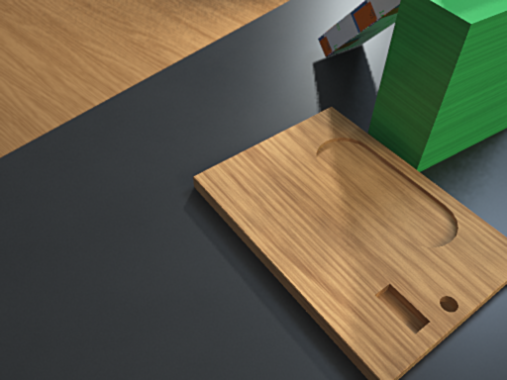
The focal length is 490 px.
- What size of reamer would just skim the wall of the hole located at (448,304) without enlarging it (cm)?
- 1.0 cm.
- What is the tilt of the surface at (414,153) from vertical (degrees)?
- 0 degrees.
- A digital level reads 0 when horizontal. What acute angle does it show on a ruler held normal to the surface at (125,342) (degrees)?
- 90 degrees.
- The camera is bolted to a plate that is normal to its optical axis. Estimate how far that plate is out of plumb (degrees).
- 48 degrees.
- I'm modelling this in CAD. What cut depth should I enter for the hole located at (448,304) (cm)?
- 0.6 cm.
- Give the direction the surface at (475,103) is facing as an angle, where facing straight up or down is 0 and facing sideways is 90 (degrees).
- 90 degrees.
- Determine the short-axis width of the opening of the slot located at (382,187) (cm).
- 4.2 cm.
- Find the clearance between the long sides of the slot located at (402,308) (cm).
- 1.2 cm.
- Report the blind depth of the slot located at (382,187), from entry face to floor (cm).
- 0.3 cm.
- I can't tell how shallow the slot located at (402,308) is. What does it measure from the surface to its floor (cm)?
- 0.7 cm.
